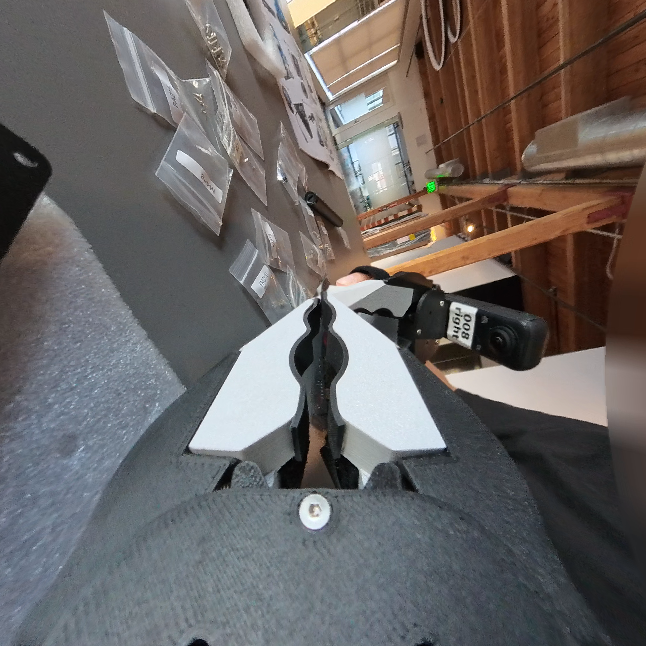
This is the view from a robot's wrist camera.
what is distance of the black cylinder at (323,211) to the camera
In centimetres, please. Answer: approx. 38.6 cm
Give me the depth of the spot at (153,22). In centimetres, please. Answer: approx. 15.1 cm
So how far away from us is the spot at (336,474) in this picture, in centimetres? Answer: approx. 21.2 cm
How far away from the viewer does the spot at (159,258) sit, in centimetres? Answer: approx. 11.3 cm
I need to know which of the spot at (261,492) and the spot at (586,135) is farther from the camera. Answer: the spot at (586,135)
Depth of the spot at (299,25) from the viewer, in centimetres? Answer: approx. 471.7 cm
